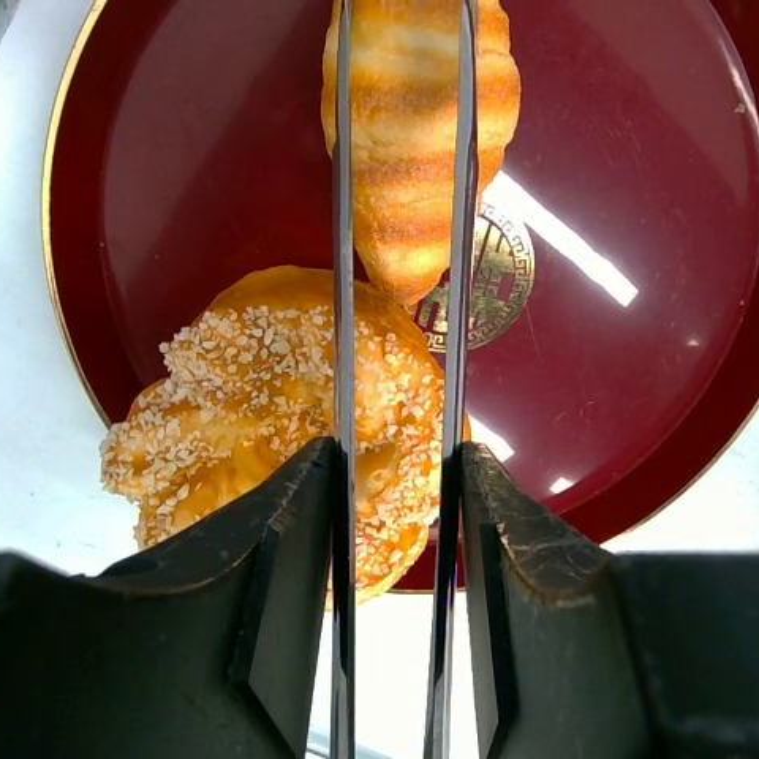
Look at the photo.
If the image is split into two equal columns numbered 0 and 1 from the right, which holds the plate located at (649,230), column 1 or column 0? column 0
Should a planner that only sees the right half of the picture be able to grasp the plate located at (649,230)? yes
